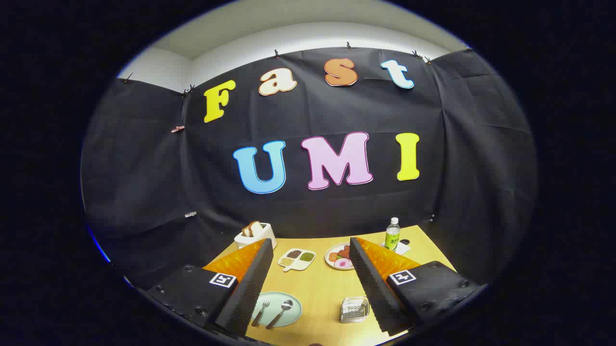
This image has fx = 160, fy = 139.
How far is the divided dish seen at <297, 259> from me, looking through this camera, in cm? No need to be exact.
65 cm
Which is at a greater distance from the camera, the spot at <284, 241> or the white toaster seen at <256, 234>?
The spot at <284, 241>
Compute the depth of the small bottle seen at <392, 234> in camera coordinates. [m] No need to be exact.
0.52 m
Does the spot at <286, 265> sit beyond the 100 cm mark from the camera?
No
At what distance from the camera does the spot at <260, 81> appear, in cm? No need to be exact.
74 cm
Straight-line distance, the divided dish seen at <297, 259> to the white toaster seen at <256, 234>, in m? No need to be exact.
0.24 m
